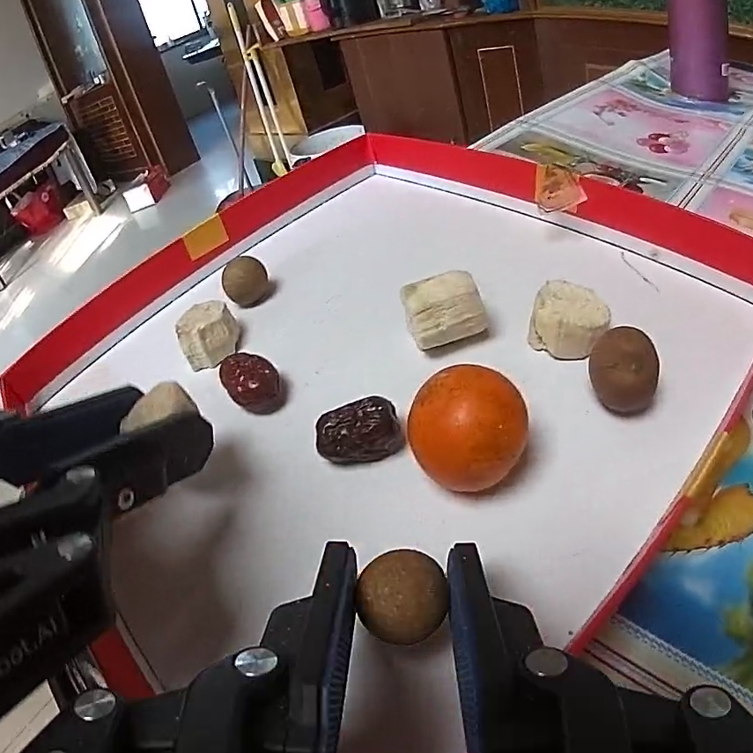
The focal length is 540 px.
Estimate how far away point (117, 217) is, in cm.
283.8
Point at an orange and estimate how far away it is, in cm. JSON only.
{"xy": [468, 420], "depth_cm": 13.6}
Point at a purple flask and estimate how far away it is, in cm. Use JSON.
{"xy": [707, 18], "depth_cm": 34.0}
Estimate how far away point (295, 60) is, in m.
1.690
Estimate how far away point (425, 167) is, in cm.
29.6
